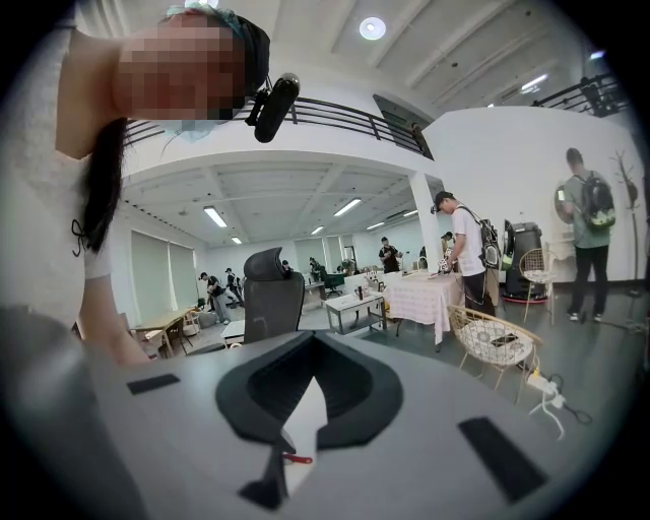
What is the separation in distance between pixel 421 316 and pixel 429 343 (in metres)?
0.464

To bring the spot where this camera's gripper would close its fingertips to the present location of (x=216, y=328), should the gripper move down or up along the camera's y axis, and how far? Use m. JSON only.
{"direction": "down", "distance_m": 1.601}

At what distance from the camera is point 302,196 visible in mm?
3299

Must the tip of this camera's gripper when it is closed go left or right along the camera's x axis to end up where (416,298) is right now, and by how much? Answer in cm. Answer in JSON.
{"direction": "right", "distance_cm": 86.6}

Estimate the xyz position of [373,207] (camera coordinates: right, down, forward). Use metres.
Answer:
(1.618, -1.542, 4.374)

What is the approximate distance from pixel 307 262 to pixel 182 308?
3.952m

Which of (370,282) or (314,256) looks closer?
(370,282)

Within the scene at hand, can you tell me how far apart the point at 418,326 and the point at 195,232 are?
5.585 meters

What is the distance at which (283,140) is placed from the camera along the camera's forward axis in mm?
1508

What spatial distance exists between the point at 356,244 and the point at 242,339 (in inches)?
159.06

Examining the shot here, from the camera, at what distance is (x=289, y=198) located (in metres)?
3.299

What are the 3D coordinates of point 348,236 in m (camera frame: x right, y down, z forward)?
(0.878, -0.680, 4.546)

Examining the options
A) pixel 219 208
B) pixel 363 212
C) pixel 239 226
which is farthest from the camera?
pixel 363 212

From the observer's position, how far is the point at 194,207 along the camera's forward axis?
255.6 cm

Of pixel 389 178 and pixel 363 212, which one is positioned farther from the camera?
pixel 363 212

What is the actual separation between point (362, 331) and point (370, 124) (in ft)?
11.510

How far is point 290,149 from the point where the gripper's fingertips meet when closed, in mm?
1954

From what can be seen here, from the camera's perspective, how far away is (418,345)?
4.246 ft

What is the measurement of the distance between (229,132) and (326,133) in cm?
120.6

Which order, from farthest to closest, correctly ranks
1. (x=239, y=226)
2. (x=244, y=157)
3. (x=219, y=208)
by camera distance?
(x=239, y=226) > (x=219, y=208) > (x=244, y=157)

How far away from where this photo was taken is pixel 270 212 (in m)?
3.882

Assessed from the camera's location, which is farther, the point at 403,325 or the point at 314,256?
the point at 314,256

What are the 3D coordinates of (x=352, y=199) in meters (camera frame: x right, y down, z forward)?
(0.757, -1.347, 3.325)

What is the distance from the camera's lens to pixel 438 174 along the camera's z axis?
244.5 centimetres

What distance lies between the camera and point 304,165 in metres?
2.203

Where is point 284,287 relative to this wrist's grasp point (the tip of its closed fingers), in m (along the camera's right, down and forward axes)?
(-0.163, 0.090, 0.625)

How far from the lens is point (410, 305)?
4.137ft
